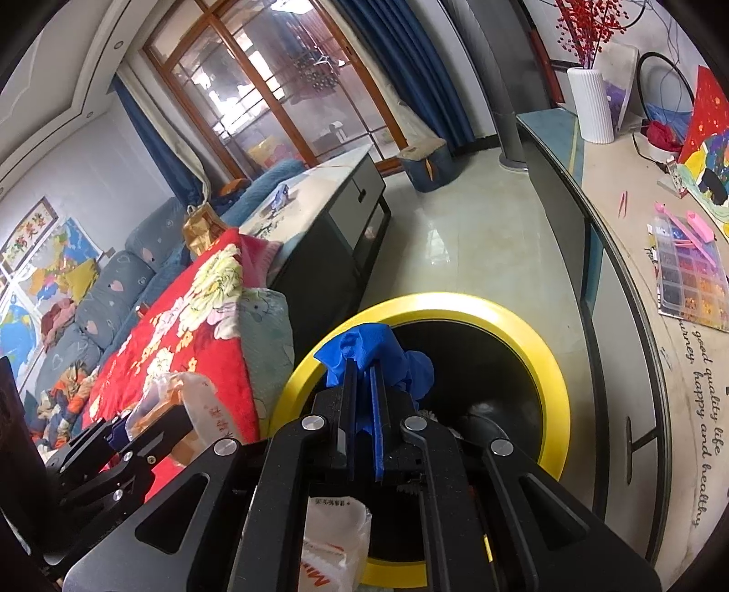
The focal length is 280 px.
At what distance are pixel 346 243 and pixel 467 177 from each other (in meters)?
0.914

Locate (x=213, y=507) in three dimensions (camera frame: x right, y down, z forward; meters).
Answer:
(-0.034, 0.048, 0.044)

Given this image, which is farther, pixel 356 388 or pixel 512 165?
pixel 512 165

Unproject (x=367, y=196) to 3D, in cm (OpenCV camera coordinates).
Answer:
(2.5, -49.3, 128.7)

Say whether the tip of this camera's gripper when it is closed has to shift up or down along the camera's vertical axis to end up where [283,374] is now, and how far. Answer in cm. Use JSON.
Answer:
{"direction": "down", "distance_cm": 5.8}

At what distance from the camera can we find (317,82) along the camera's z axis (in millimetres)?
1725

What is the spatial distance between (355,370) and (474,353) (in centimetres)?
19.7

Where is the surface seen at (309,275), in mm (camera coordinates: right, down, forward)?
(-166, -72, 868)

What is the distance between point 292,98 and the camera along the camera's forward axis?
1.855 metres

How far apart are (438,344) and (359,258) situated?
0.919 m

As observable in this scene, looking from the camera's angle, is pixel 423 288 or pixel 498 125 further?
pixel 498 125

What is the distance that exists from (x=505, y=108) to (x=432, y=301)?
1.430 metres

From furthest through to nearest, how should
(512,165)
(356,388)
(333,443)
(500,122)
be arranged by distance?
(512,165) > (500,122) > (356,388) > (333,443)

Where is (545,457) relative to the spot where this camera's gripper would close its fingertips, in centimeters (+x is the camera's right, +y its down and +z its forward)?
(11.9, 6.8, 0.3)

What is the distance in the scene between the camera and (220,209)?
202.3 centimetres

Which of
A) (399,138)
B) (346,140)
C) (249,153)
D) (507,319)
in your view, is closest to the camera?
(507,319)

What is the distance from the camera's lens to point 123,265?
199.1 centimetres

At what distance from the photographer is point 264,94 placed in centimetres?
175.6

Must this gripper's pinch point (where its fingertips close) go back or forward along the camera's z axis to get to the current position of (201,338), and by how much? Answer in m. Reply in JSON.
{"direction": "forward", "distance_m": 0.198}

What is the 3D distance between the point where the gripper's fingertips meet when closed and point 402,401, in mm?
37

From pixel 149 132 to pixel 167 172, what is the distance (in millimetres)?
519

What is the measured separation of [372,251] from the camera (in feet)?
4.275

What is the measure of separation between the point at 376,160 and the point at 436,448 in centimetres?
229.1

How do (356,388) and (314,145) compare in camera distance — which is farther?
(314,145)

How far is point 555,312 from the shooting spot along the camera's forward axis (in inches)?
27.18

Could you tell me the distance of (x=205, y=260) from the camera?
2.019ft

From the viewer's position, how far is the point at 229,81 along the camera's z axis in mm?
1739
